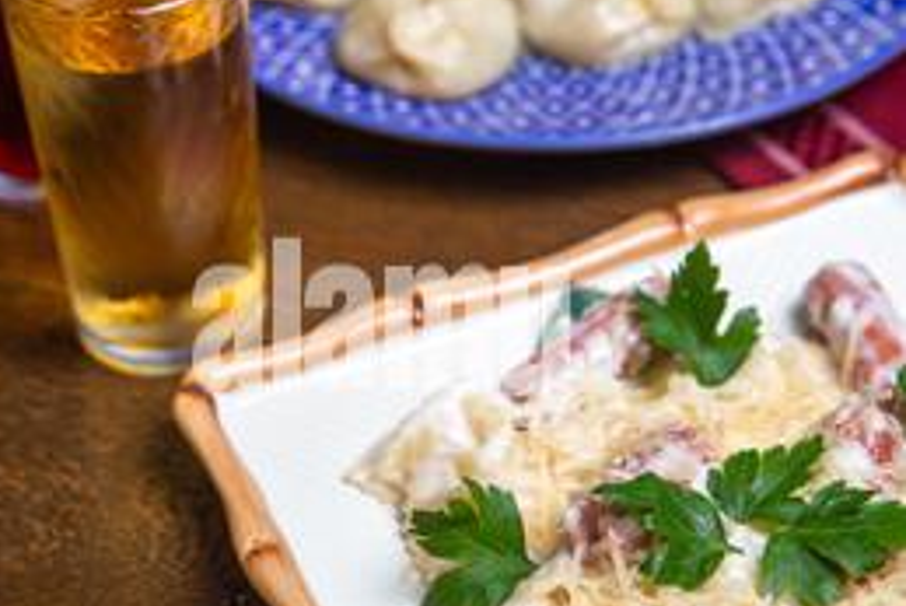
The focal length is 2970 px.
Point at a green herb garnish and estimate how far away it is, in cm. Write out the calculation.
Location: (697, 320)
Edges: (673, 274), (729, 380)
Size in pixels = √((729 − 673)² + (380 − 274)²) = 120 px
Actual size ≈ 2.8 cm
Depth = focal length × actual size / size in pixels = 2970 × 2.8 / 120 = 69.3 cm
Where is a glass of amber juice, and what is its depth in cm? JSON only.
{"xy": [141, 106], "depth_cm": 72.1}
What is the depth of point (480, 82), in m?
0.82
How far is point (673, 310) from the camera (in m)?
0.71
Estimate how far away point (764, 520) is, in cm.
66.0
